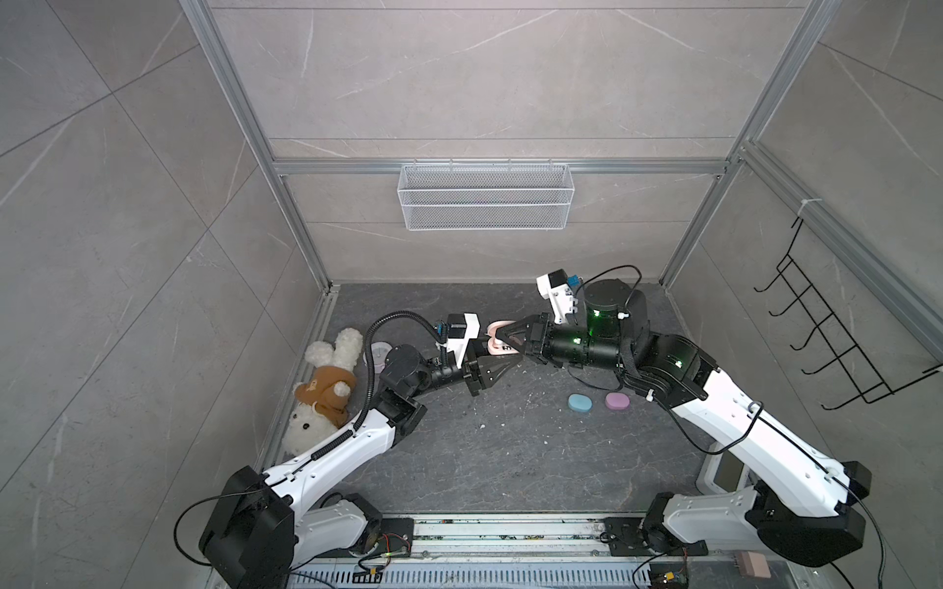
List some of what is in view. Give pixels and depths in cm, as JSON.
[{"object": "slotted cable duct rail", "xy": [512, 551], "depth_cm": 74.1}, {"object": "pink block beside rail", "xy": [750, 564], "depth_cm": 70.1}]
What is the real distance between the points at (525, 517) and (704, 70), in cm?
105.6
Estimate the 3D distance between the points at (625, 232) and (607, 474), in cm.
70.0
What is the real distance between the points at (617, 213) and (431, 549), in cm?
99.3
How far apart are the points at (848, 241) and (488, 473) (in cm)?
83.3
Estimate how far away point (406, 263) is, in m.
1.21
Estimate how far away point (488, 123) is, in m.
0.87
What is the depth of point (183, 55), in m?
0.68
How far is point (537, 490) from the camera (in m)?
0.81
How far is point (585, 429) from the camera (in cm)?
90.5
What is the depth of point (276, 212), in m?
1.00
